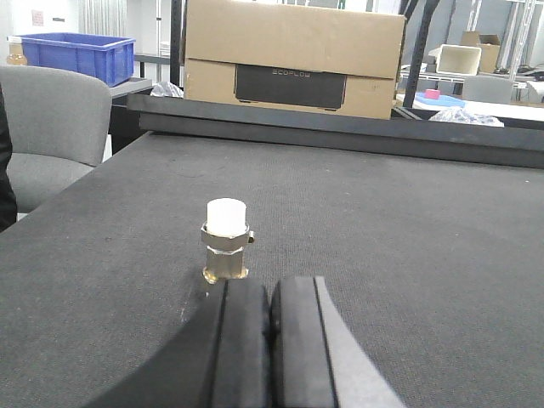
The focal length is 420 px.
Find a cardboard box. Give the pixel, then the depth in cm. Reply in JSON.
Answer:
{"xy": [293, 55], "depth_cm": 85.1}

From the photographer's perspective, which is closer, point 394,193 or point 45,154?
point 394,193

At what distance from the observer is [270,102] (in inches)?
34.45

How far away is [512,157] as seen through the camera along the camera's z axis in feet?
2.929

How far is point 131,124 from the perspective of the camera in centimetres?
102.3

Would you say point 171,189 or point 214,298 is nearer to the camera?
point 214,298

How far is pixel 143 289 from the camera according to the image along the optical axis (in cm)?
37.9

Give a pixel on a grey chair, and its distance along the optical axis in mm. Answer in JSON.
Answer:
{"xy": [51, 127], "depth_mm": 1136}

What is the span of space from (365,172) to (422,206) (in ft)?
0.523

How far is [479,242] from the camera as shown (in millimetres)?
533

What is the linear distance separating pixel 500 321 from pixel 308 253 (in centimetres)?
19.1

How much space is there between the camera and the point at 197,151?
2.708 ft

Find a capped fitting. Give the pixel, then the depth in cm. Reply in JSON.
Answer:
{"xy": [227, 242], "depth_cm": 34.9}

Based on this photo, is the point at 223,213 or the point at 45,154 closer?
the point at 223,213

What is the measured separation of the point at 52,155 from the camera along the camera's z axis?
45.31 inches

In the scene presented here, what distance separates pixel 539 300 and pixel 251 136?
2.013ft

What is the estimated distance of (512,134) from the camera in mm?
881

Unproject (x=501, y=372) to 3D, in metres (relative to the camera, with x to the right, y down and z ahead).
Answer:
(0.180, 0.141, 0.318)

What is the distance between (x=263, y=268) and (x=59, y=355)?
201mm

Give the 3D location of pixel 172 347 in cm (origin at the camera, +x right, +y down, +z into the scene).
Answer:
(-1.7, 3.0, 8.0)

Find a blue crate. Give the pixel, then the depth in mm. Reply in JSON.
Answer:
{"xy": [77, 55], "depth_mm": 1347}
